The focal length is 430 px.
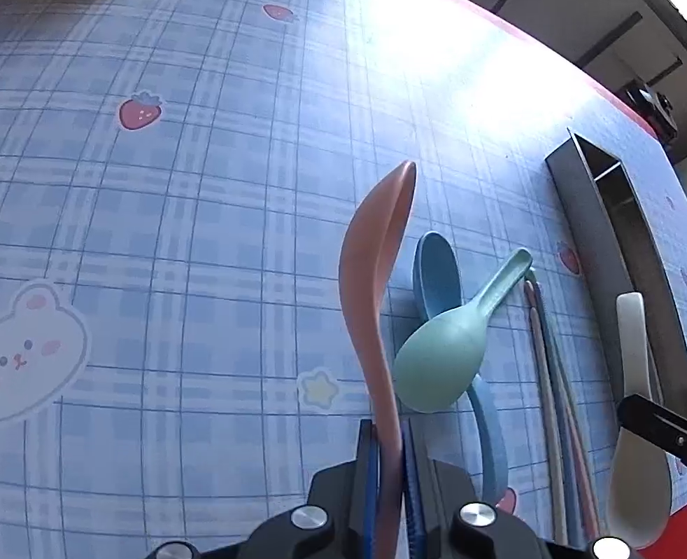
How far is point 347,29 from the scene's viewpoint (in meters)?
0.32

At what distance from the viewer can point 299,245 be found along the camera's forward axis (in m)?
0.21

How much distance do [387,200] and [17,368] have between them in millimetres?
157

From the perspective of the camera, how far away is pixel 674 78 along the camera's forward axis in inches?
49.83

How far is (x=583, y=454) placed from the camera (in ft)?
0.76

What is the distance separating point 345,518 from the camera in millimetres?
76

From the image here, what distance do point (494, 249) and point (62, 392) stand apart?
0.855ft

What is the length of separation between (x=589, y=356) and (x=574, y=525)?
12.7cm

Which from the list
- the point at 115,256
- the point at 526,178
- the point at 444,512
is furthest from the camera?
the point at 526,178

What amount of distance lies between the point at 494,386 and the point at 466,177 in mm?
151

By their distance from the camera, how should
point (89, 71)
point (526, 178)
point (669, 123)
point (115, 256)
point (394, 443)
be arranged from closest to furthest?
point (394, 443)
point (115, 256)
point (89, 71)
point (526, 178)
point (669, 123)

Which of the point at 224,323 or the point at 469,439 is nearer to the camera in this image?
the point at 224,323

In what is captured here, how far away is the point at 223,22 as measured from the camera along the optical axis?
0.874 ft

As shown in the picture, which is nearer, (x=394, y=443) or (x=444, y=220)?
(x=394, y=443)

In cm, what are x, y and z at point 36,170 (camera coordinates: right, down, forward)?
(-15.5, -5.9, 17.1)

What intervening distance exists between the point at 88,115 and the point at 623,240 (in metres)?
0.45

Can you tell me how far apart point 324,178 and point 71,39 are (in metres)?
0.20

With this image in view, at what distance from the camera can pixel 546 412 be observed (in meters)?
0.24

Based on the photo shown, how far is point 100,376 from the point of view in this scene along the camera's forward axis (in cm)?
15.1

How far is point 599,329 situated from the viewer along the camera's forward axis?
0.972 ft

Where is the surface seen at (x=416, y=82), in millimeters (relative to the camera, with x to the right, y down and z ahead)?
(56, -164, 326)

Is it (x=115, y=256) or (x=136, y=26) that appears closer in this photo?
(x=115, y=256)

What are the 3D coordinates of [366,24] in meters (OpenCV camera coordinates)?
(0.015, -0.231, 0.340)
